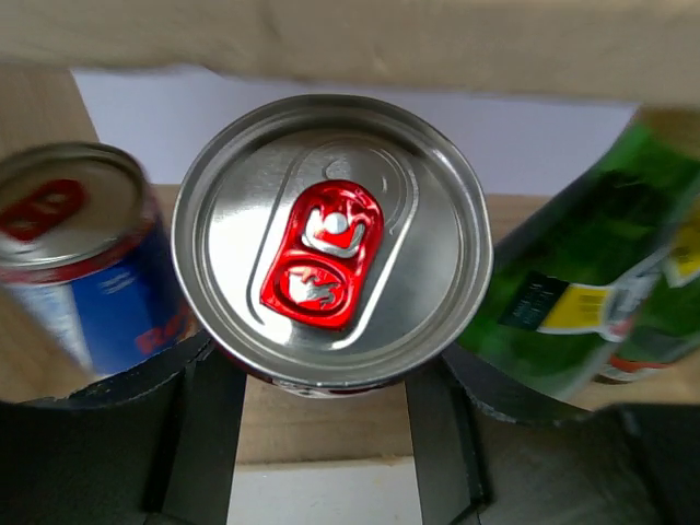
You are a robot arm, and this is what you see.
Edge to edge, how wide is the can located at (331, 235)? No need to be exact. The real width of the can located at (331, 235) is roughly 0.06 m.
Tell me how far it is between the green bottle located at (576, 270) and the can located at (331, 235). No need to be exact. The green bottle located at (576, 270) and the can located at (331, 235) sit about 0.09 m from each other.
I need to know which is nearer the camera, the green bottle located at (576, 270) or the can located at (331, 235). Between the can located at (331, 235) and the green bottle located at (576, 270), the nearer to the camera turns out to be the can.
